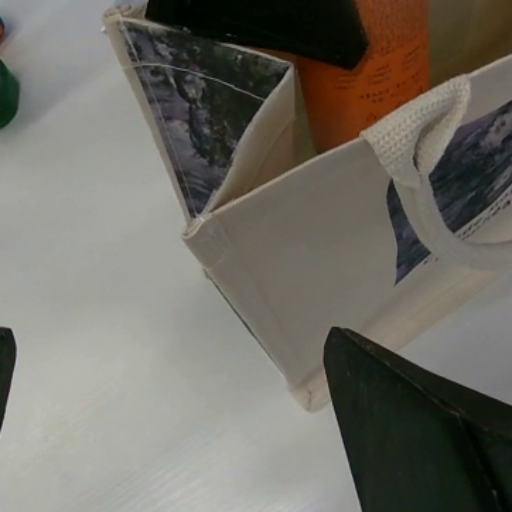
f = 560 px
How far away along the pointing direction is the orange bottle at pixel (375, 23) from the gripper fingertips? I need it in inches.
5.2in
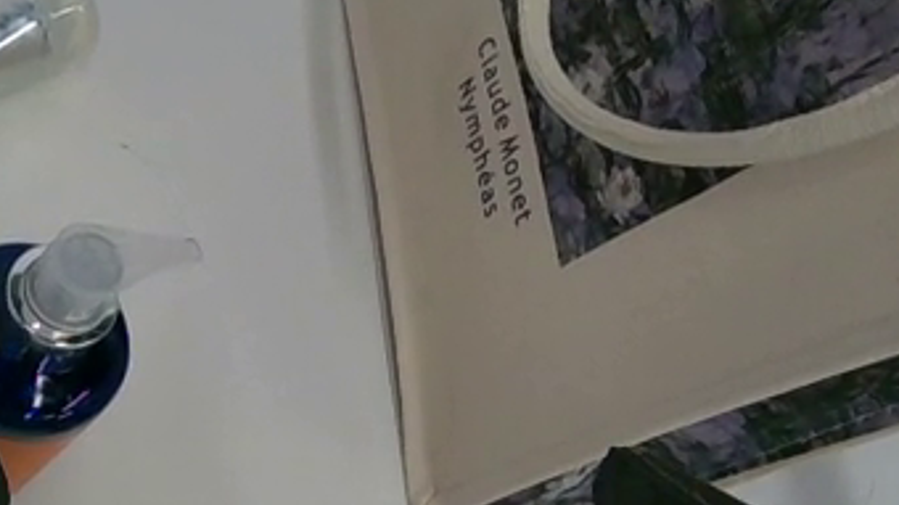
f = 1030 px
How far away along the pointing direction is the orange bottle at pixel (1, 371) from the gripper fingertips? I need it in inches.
3.3in
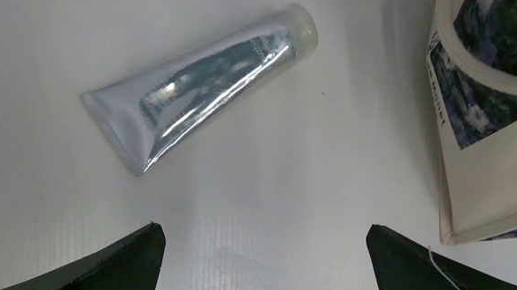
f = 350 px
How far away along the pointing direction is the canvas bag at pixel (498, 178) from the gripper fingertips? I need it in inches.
5.3in
